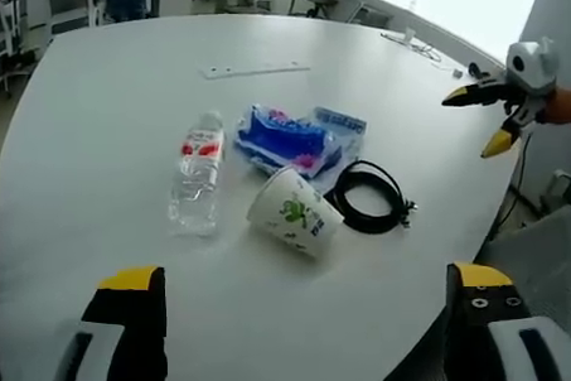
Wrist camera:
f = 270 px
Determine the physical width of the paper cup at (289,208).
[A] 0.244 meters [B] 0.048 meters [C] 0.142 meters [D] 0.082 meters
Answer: D
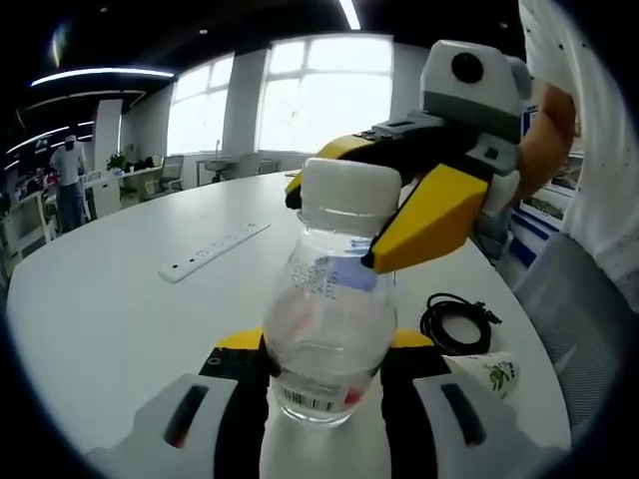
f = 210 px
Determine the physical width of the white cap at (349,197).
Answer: 0.020 meters
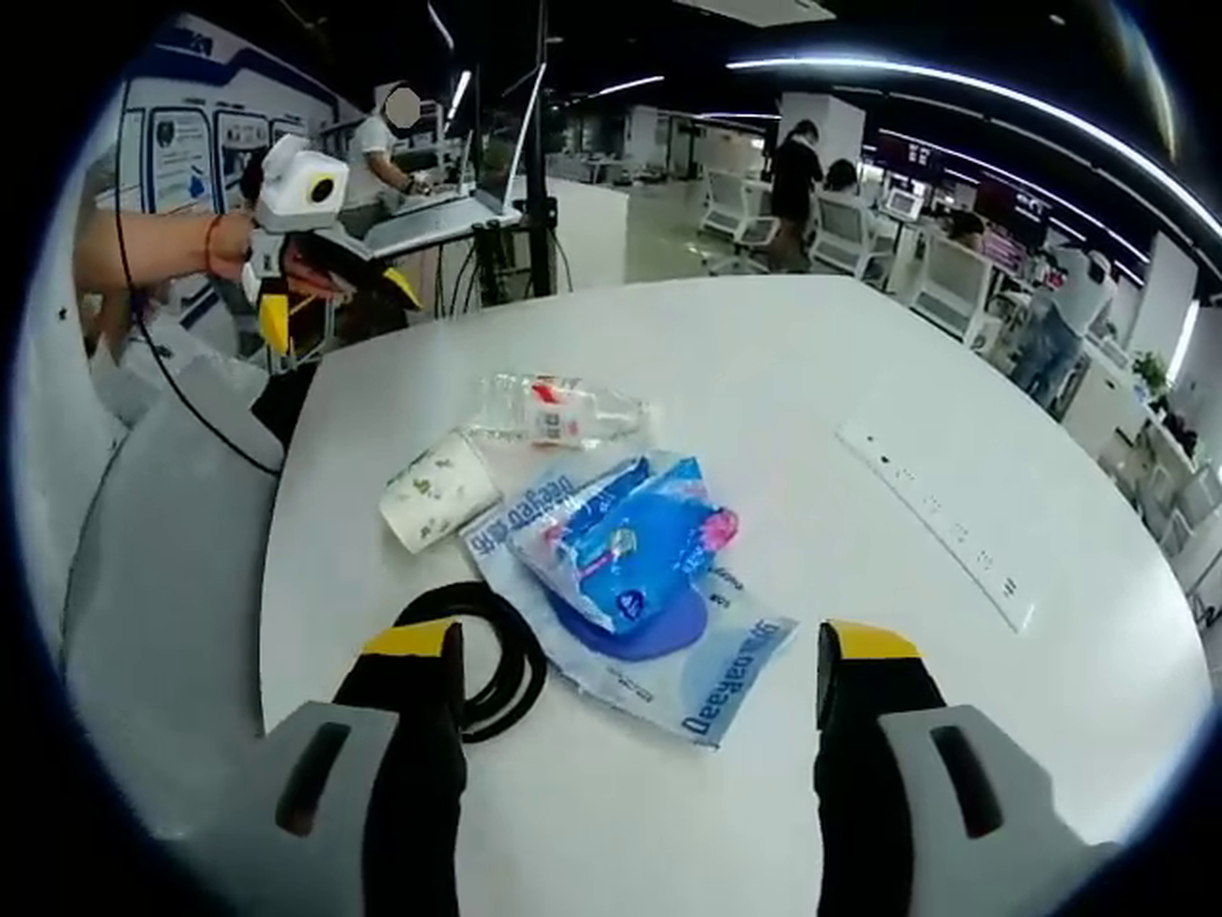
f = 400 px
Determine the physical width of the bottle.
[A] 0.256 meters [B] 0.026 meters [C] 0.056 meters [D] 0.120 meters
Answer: C
